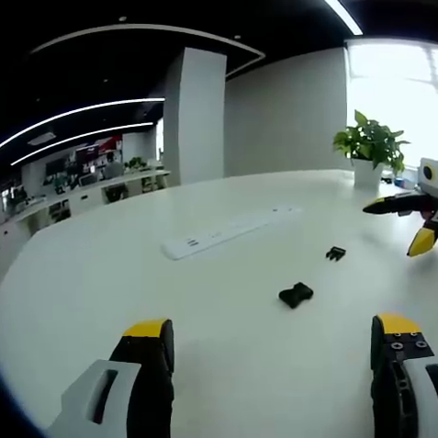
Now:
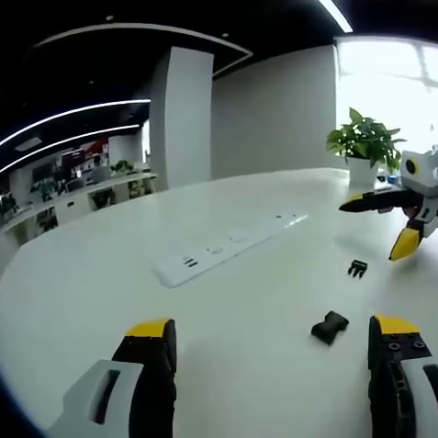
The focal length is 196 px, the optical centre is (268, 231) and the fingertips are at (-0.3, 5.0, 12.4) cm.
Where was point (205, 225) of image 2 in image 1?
[210, 214]
